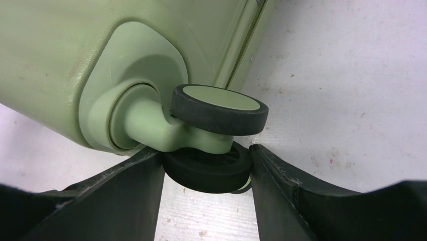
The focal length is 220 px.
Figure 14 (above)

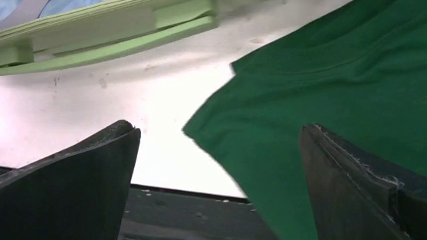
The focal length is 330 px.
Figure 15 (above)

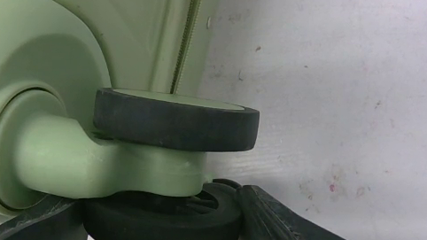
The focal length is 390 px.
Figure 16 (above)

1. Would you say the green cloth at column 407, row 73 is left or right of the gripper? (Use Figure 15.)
Right, as far as I can tell.
